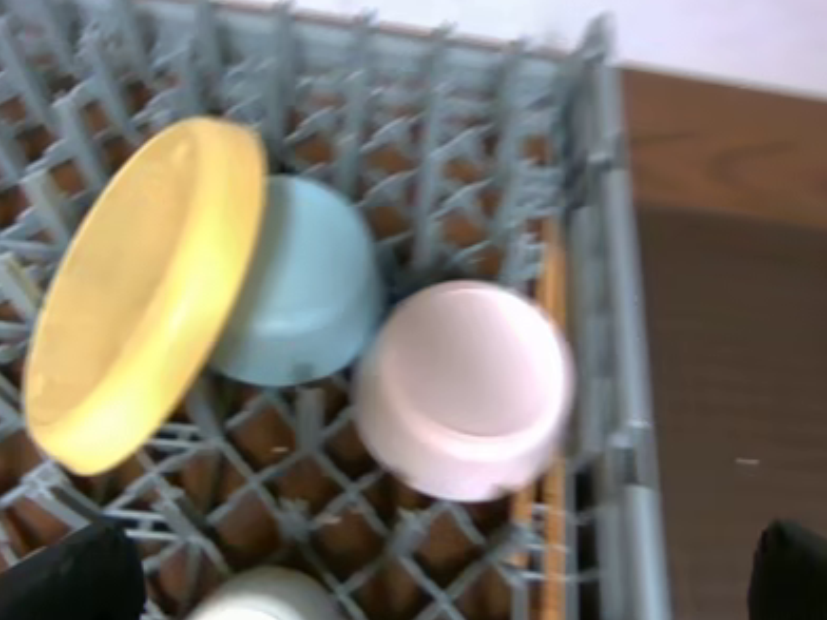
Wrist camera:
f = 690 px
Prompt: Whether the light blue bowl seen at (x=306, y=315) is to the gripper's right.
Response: no

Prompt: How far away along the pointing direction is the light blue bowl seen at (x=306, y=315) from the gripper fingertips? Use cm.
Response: about 23.5cm

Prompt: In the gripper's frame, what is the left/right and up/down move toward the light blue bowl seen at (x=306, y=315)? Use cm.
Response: left 6.4cm, down 7.7cm

